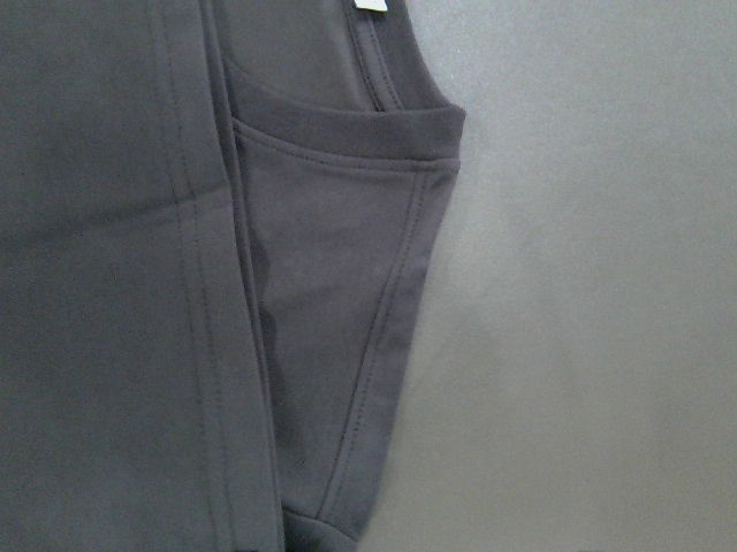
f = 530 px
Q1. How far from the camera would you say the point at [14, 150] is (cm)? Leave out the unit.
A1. 19.1

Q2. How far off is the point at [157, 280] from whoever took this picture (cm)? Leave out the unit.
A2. 18.6

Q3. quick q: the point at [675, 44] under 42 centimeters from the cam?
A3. yes

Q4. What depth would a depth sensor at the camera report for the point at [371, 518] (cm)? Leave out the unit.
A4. 17.9

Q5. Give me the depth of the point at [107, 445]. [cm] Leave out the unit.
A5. 17.8

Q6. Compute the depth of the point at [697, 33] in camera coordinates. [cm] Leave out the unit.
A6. 20.6

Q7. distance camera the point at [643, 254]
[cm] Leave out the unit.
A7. 19.3

